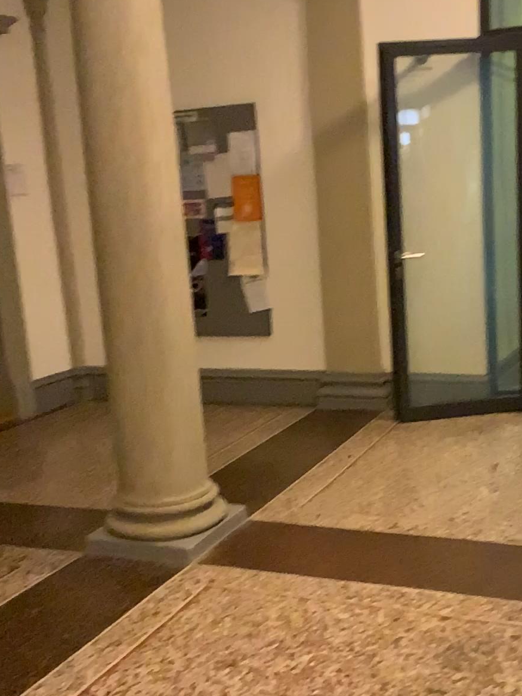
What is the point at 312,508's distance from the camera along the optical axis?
14.5 ft

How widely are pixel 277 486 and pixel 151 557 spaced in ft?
3.24

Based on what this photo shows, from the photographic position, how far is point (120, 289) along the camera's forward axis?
3.94 m

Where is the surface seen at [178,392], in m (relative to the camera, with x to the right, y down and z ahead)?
(-0.35, 0.19, 4.08)

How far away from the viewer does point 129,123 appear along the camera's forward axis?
3806 millimetres

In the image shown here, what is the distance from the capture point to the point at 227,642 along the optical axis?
3196 mm

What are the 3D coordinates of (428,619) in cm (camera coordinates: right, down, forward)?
(58, 95, 326)

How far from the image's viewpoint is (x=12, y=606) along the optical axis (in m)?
3.65

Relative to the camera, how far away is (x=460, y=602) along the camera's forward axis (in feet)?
11.1

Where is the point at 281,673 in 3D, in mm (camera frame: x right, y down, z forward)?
(64, 1022, 2961)

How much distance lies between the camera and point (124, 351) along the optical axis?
3971 mm

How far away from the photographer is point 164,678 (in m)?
2.99

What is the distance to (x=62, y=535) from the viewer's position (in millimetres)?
4420
